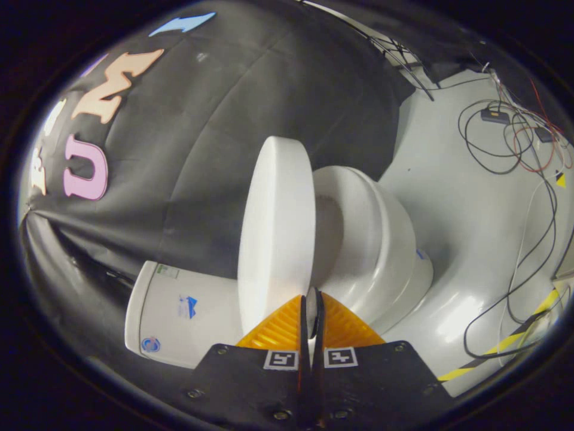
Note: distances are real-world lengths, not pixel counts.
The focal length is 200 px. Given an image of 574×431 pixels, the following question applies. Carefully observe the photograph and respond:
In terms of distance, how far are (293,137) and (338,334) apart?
25.34 inches

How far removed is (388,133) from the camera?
2.253 feet

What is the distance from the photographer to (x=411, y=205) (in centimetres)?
61.6

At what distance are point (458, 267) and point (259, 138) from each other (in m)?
0.760

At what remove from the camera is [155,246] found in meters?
0.711

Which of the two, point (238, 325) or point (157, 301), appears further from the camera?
point (238, 325)

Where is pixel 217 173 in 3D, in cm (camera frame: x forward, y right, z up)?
(62.5, -23.8, 16.4)

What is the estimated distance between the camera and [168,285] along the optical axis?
0.424m

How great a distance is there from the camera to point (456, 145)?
1.549ft

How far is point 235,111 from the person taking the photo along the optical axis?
0.520 meters

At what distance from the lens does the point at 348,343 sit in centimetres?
7.4

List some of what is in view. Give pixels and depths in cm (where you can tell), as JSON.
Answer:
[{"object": "white toilet lid", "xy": [275, 227]}, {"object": "white tank", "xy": [174, 308], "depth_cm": 36.7}, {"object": "black cloth wall", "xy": [192, 149], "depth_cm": 56.0}, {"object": "white floor", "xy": [473, 215], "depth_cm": 38.2}]

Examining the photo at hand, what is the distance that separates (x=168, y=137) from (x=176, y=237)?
45.1 cm

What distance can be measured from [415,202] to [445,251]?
0.786 ft

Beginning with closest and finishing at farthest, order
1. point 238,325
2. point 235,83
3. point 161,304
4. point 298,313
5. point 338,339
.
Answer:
point 338,339
point 298,313
point 161,304
point 238,325
point 235,83

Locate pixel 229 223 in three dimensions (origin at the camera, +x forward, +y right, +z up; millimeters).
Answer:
(746, -224, -34)

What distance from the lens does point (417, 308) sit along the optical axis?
44.1 centimetres

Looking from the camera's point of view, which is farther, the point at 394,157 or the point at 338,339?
the point at 394,157
